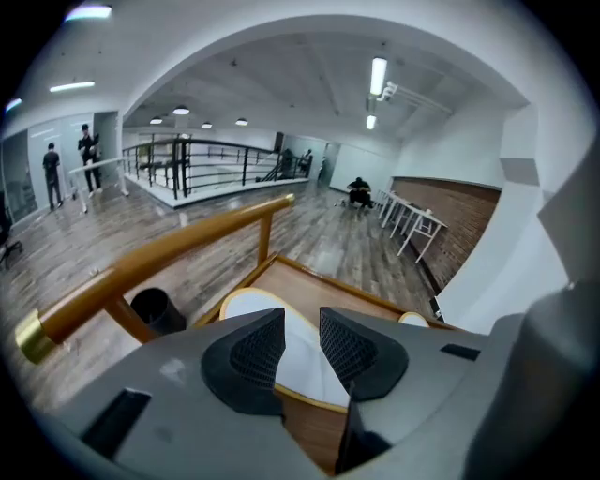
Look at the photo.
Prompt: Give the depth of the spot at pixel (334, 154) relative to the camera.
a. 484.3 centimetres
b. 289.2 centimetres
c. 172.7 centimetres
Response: a. 484.3 centimetres

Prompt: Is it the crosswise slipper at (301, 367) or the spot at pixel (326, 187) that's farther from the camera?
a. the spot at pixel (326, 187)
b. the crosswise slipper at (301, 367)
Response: a. the spot at pixel (326, 187)

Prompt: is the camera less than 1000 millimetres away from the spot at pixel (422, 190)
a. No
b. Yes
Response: a. No

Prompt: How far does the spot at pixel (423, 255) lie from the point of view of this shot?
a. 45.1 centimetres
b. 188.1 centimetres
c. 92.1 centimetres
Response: b. 188.1 centimetres

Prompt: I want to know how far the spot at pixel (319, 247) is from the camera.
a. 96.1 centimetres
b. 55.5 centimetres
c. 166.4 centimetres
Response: c. 166.4 centimetres

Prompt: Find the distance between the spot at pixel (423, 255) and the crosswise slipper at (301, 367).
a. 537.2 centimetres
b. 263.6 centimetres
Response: b. 263.6 centimetres

